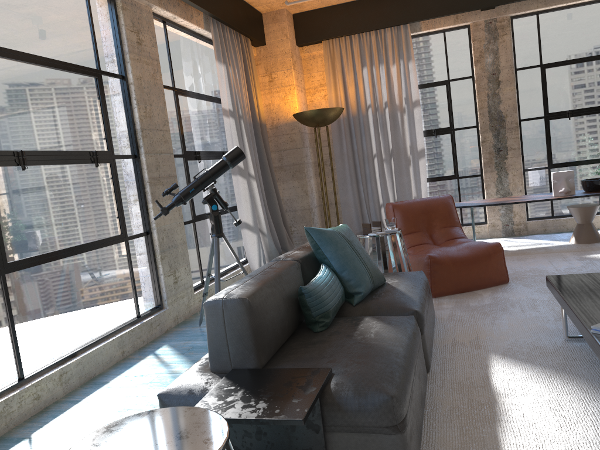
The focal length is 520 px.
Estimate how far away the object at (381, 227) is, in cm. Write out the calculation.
Edges: (362, 230), (395, 222)
Real size ≈ 26.3 cm
Size in pixels = √((395 − 362)² + (230 − 222)²) = 34 px
Distance from the camera = focal length × real size ÷ size in pixels = 520 × 26.3 ÷ 34 = 402.2 cm
